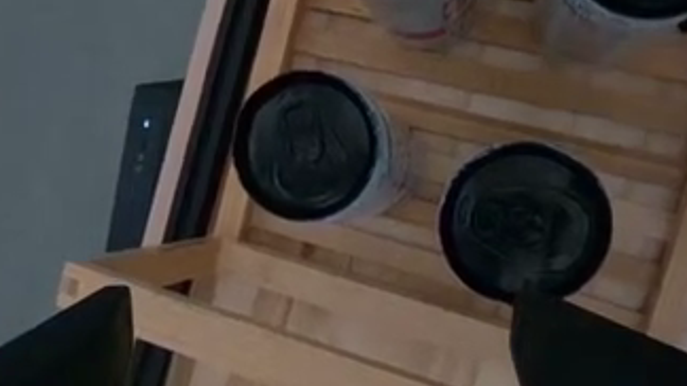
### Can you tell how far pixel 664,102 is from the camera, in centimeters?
Roughly 36.8 cm from the viewpoint.

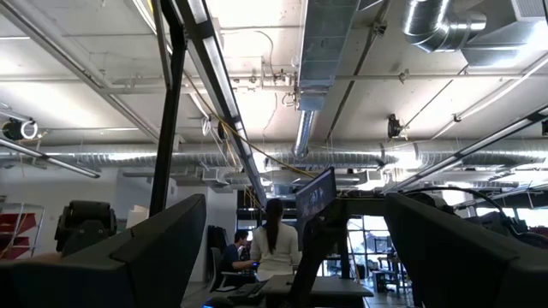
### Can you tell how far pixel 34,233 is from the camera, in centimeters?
Roughly 454.4 cm from the viewpoint.

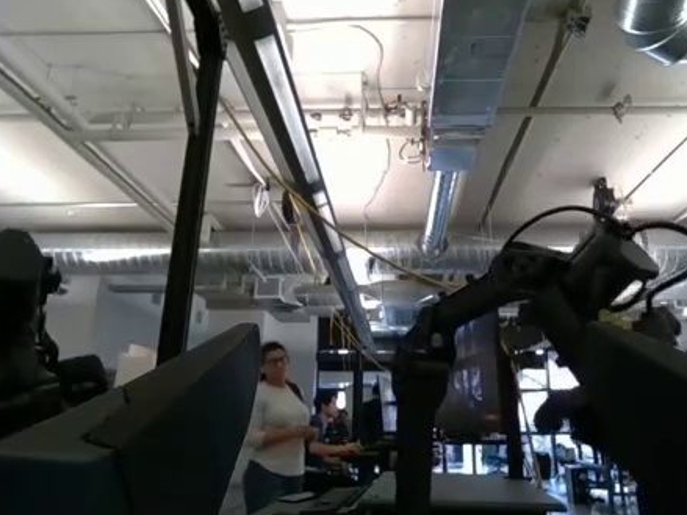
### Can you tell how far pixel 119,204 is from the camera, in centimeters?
Roughly 397.9 cm from the viewpoint.

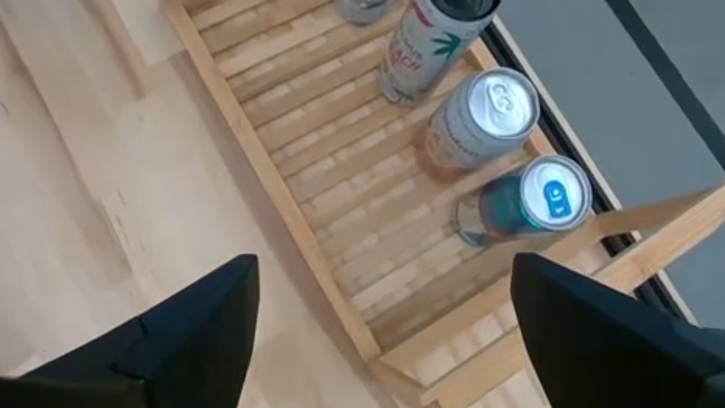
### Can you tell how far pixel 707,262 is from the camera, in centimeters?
Roughly 143.6 cm from the viewpoint.

